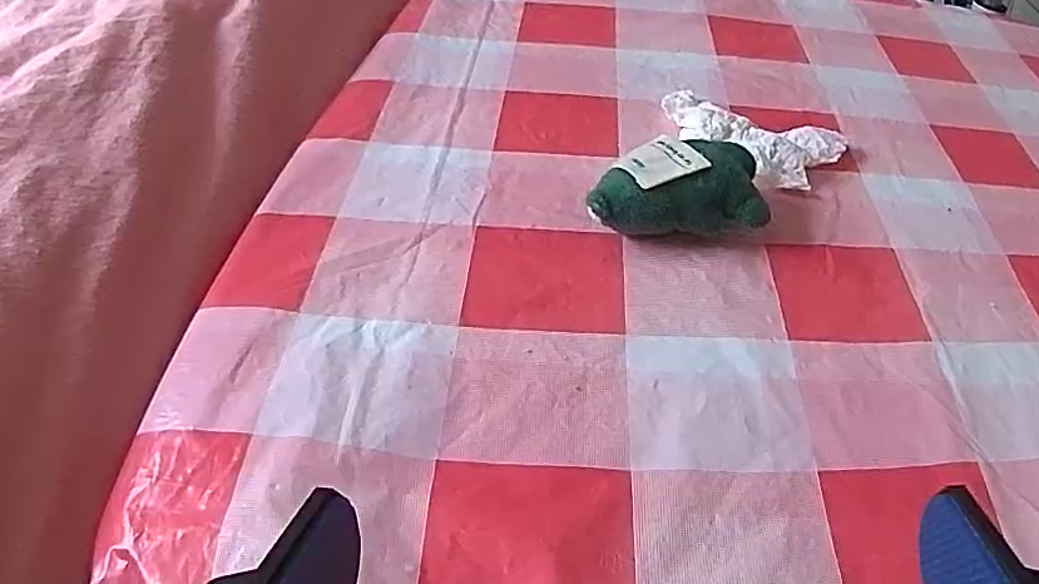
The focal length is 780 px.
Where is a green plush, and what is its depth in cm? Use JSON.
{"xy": [712, 201], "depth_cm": 29.3}
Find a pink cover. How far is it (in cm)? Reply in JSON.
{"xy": [642, 483], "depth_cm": 21.7}
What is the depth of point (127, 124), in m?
0.268
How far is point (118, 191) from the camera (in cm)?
25.1
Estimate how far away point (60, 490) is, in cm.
18.4
